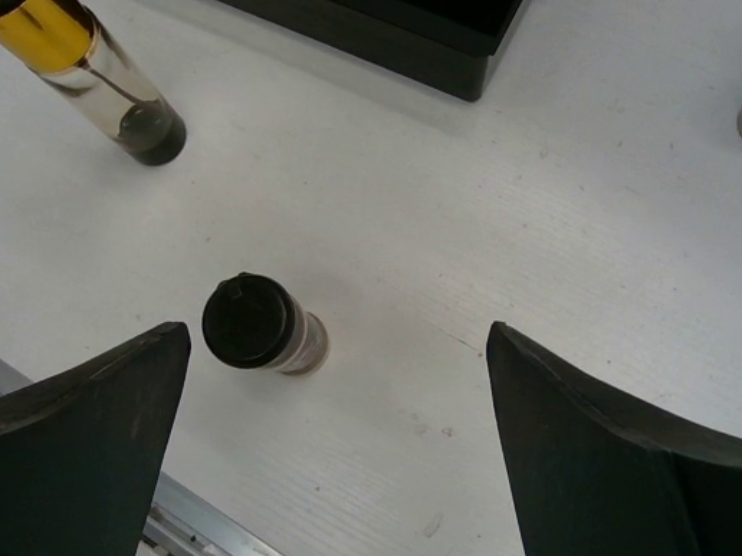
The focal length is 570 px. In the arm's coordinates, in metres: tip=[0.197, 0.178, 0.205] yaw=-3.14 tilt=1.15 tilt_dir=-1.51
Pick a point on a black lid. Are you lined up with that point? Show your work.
Black lid: at (249, 316)
Spot straight below the gripper: (387, 385)
Error right in the image ≈ -0.051 m
Error up in the image ≈ 0.022 m
Image right, in the arm's axes = (cos(yaw), sin(yaw)) = (cos(-3.14), sin(-3.14)) = (-1.000, -0.002)
Image up, in the arm's axes = (-sin(yaw), cos(yaw)) = (0.002, -1.000)
Move = error right × image right + error up × image up = -0.051 × (-1.000, -0.002) + 0.022 × (0.002, -1.000) = (0.051, -0.022) m
New position = tip + move = (0.197, 0.178) + (0.051, -0.022) = (0.248, 0.156) m
Distance to move = √(0.051² + (-0.022)²) = 0.056 m
Lined up (within 0.02 m)? 0.056 ≥ 0.02, so no
